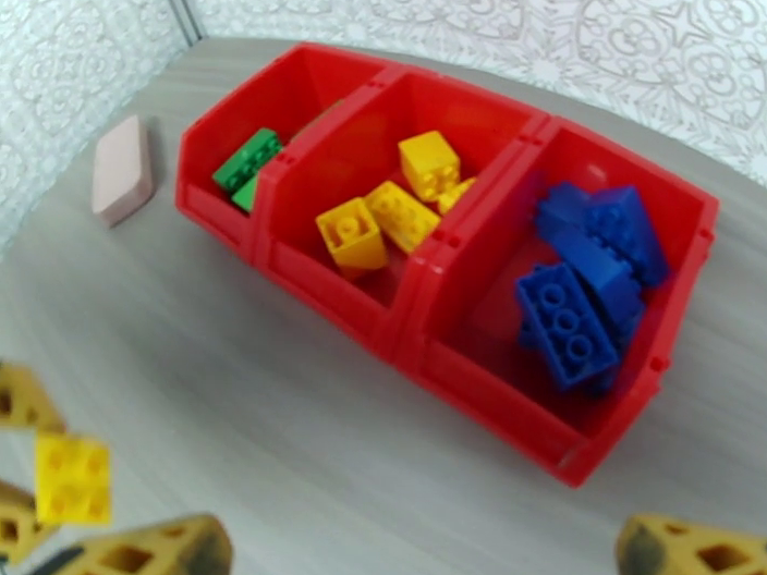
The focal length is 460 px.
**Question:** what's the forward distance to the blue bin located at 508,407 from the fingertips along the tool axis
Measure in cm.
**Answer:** about 12.0 centimeters

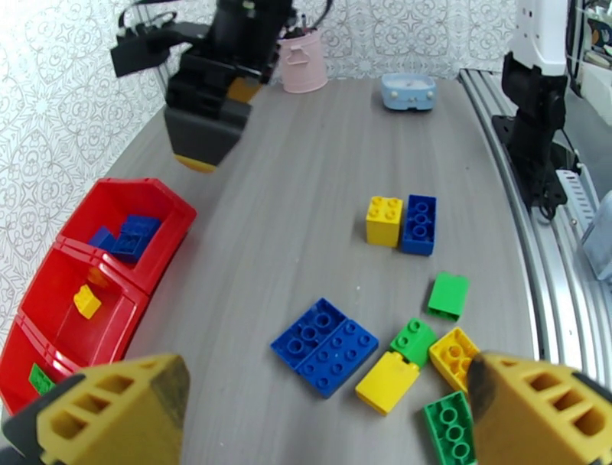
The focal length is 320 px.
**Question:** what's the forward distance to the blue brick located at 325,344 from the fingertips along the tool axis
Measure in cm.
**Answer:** about 11.7 centimeters

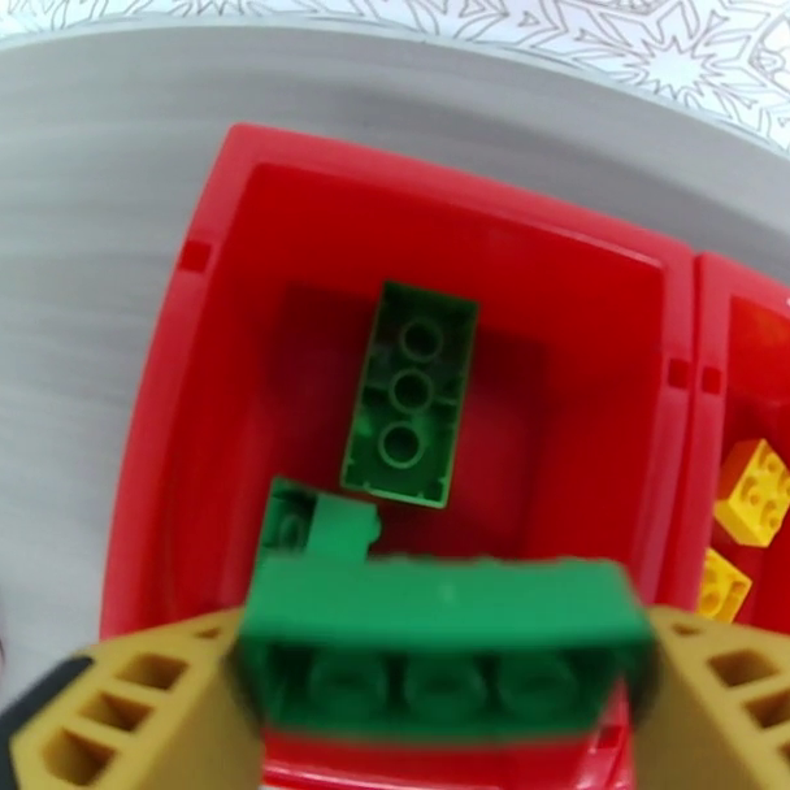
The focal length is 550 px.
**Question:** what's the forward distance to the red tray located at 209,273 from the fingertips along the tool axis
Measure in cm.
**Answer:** about 4.4 centimeters

